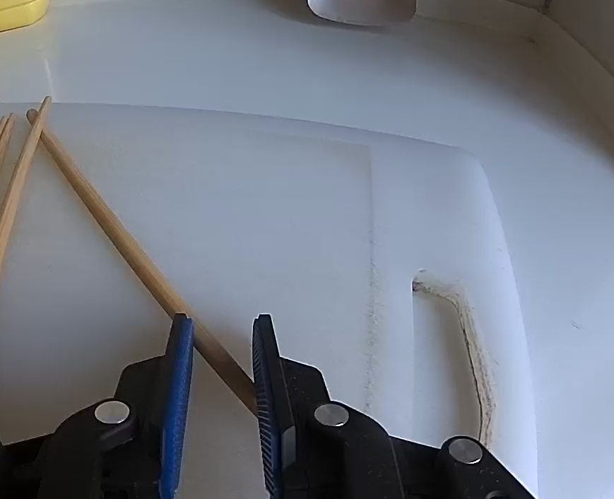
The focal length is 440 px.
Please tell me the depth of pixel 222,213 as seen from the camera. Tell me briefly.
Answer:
Pixel 222,213 is at a depth of 16.8 cm.
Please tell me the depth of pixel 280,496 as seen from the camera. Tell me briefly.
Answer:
Pixel 280,496 is at a depth of 6.8 cm.
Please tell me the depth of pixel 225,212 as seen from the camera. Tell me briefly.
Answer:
Pixel 225,212 is at a depth of 16.8 cm.
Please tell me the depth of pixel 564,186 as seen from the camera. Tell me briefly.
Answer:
Pixel 564,186 is at a depth of 22.5 cm.
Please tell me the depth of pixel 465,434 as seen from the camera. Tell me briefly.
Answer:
Pixel 465,434 is at a depth of 12.1 cm.
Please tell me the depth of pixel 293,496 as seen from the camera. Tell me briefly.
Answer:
Pixel 293,496 is at a depth of 6.7 cm.
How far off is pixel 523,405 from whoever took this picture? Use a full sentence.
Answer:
From the look of it, pixel 523,405 is 12.8 cm from the camera.
